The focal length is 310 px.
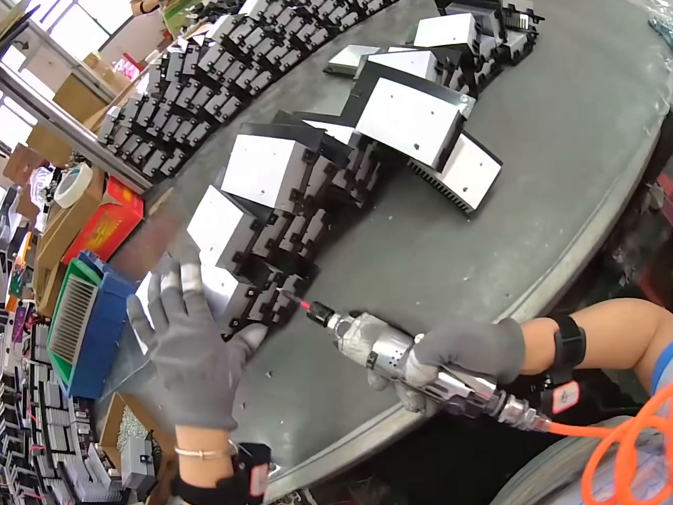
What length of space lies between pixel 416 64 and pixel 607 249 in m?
0.87

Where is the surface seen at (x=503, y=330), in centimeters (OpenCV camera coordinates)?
(12.7, 5.9, 20.8)

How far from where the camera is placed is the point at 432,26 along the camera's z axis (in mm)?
343

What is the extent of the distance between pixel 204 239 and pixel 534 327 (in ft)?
1.08

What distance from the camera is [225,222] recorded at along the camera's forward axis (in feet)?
0.99

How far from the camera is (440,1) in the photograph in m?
0.37

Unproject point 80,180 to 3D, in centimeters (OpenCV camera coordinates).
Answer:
(-52.8, -14.6, 47.5)

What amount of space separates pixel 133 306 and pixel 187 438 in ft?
0.46

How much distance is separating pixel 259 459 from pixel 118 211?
0.56m

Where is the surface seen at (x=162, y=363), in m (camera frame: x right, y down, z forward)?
(-0.148, 0.096, 0.227)

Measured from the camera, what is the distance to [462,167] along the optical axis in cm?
30.0

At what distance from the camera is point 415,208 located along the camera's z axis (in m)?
0.36

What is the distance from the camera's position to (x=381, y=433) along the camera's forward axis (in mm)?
287

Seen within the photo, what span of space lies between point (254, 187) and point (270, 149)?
3.7 cm

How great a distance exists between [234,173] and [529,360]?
0.32 metres

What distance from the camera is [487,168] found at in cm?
29.8

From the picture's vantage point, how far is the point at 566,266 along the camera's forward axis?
27.3cm

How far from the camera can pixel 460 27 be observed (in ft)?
1.03
